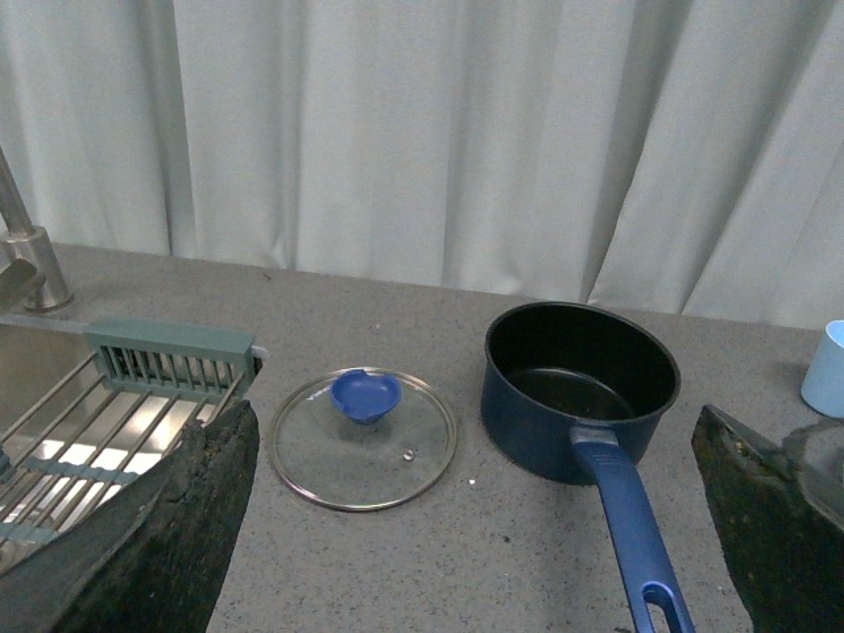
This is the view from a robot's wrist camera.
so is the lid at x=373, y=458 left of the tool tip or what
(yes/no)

yes

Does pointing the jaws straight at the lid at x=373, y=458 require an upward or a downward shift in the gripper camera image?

down

